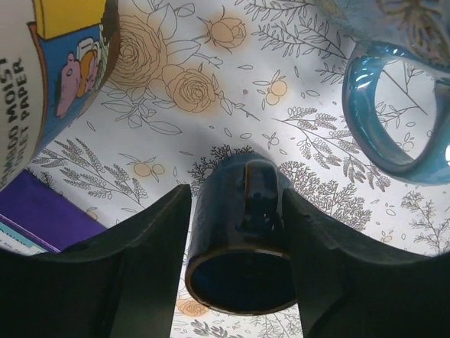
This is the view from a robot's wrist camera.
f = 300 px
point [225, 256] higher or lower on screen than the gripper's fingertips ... lower
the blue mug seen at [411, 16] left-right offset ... 0.044 m right
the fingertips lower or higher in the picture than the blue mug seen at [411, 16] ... lower
